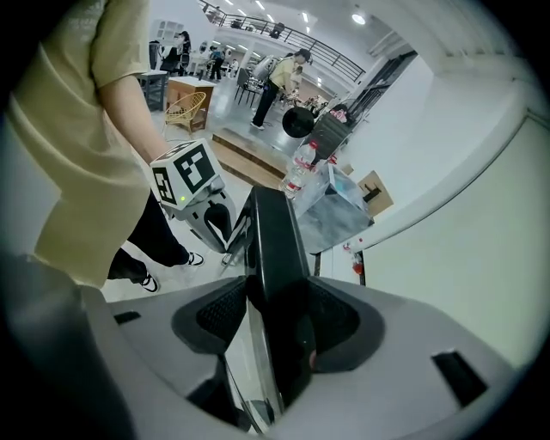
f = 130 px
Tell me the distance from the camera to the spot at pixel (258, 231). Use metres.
0.11
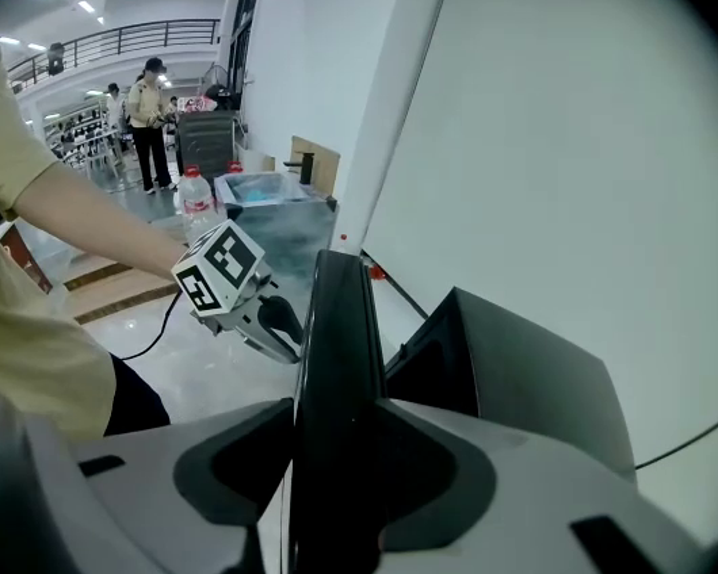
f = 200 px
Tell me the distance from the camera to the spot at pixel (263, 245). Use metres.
0.90
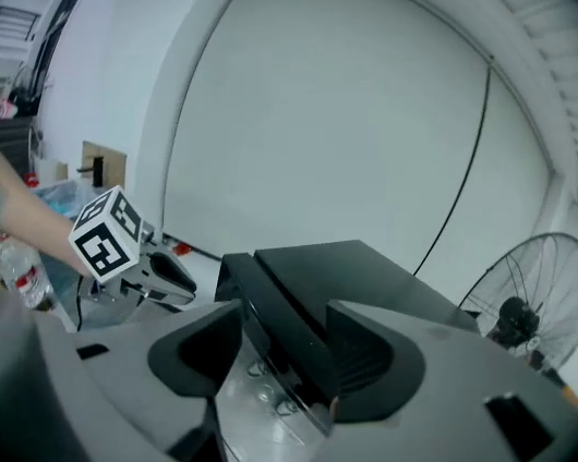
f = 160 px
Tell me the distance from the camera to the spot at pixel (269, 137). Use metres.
0.74
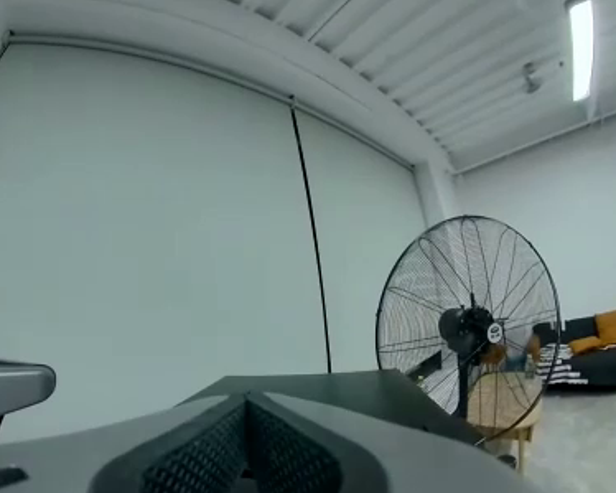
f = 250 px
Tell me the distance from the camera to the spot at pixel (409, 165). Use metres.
2.78
